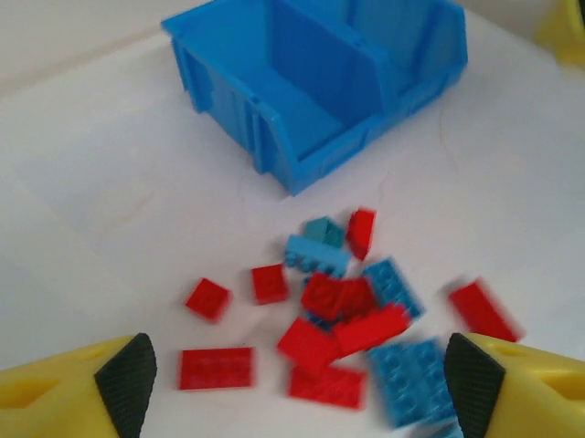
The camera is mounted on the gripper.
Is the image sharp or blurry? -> Somewhat blurry
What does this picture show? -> Red and blue toy bricks lie scattered on a pale surface in front of an open blue plastic bin, with yellow-and-black gripper fingers at the lower corners.
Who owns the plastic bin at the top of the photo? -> The photo can't show who owns the bin.
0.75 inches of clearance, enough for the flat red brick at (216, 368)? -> No
